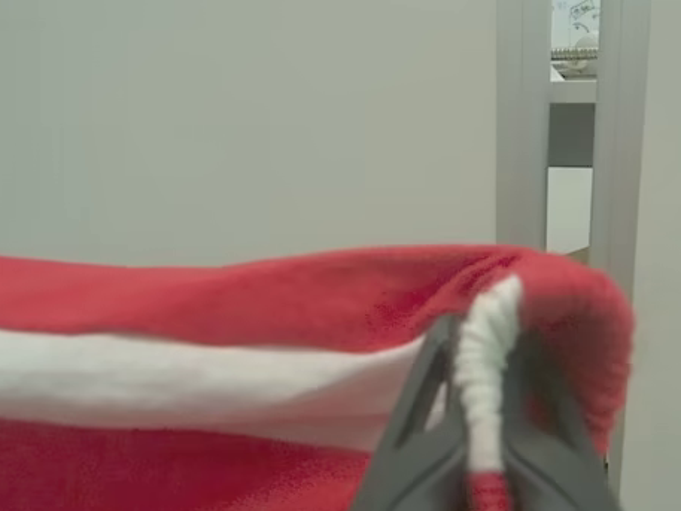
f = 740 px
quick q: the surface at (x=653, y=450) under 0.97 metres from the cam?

Yes.

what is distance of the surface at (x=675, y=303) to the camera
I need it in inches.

18.9 inches.

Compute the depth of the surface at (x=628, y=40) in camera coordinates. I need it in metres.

0.470 metres.

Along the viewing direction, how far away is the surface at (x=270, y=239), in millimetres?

621 millimetres.

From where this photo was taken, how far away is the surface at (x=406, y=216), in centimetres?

56.7 centimetres.

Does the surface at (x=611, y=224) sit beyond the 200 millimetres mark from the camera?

Yes.

